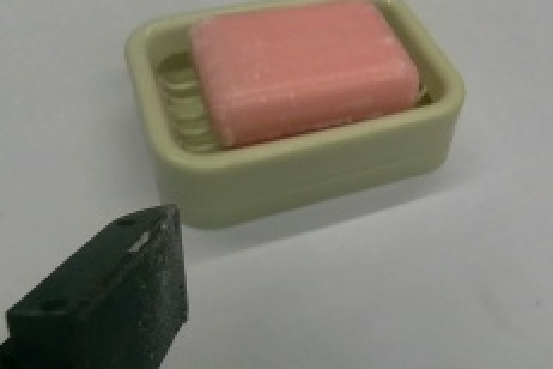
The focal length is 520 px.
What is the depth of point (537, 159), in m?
0.230
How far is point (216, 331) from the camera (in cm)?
17.2
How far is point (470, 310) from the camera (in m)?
0.186
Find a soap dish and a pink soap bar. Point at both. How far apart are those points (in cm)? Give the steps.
Soap dish: at (231, 185), depth ≈ 17.9 cm
Pink soap bar: at (305, 68), depth ≈ 18.3 cm
Gap in the image plane ≈ 4.9 cm
Depth gap = 18.3 - 17.9 = 0.4 cm
Straight-line distance = sqrt(gap in the image plane^2 + depth gap^2) = sqrt(4.9^2 + 0.4^2) = 4.9 cm
